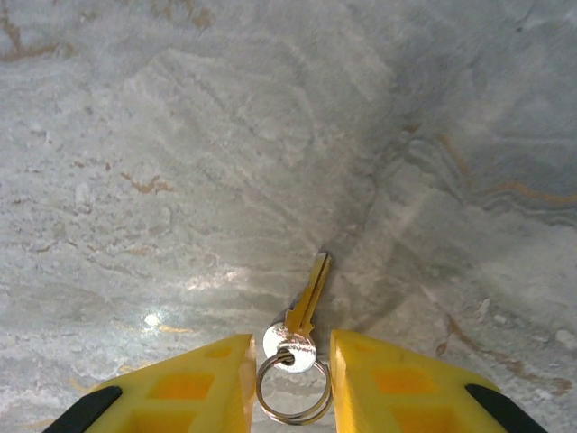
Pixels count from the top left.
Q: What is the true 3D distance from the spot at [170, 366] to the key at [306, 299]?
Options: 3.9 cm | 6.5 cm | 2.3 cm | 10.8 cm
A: 3.9 cm
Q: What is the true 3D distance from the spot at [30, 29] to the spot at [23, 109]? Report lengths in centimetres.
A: 2.2 cm
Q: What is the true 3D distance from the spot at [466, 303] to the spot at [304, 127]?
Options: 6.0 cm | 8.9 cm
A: 6.0 cm
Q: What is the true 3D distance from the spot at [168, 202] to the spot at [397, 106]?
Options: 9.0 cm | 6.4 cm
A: 6.4 cm
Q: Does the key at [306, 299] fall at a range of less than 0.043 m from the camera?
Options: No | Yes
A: No
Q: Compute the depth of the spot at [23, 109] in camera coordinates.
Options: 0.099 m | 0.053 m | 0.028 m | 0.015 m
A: 0.099 m
